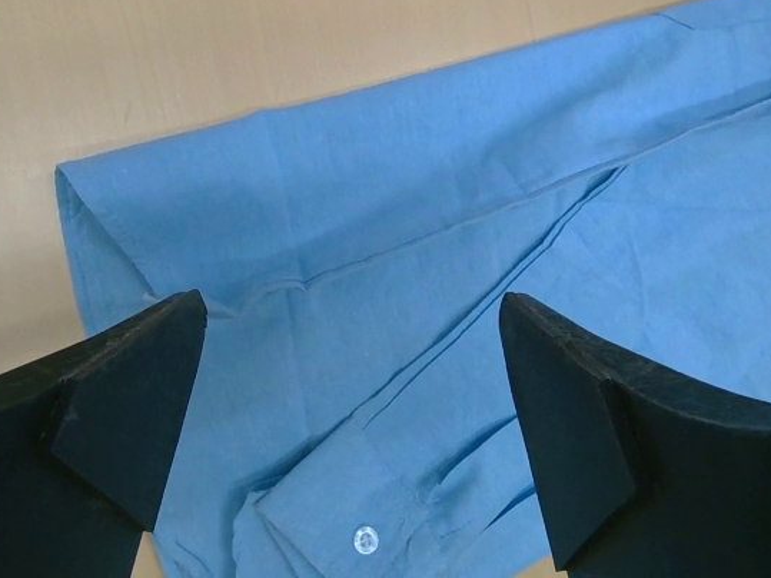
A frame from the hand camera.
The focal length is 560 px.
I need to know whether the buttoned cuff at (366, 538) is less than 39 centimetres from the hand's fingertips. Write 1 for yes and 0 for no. 1
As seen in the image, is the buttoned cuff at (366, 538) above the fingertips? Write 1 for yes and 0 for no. 0
